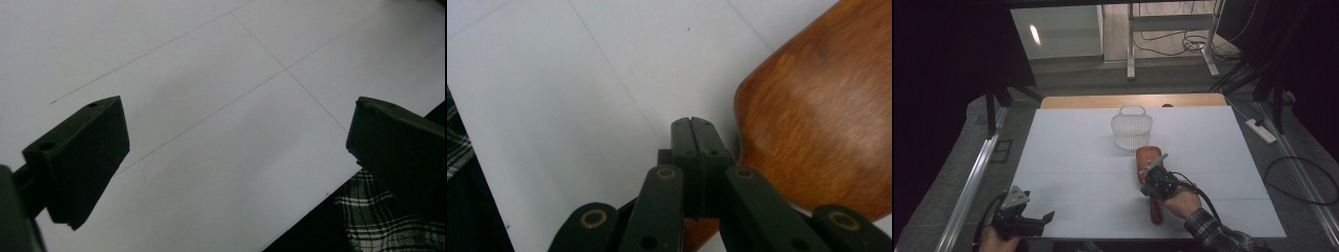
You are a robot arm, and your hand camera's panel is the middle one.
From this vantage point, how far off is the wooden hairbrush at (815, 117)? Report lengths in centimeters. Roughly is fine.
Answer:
9
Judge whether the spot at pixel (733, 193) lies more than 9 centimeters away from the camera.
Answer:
no
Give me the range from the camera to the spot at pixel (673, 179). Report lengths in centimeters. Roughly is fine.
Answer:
7
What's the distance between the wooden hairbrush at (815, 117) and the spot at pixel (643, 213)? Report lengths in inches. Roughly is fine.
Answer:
3
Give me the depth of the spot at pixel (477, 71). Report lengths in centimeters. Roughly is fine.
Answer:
17
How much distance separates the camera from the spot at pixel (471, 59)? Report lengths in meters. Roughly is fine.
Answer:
0.17
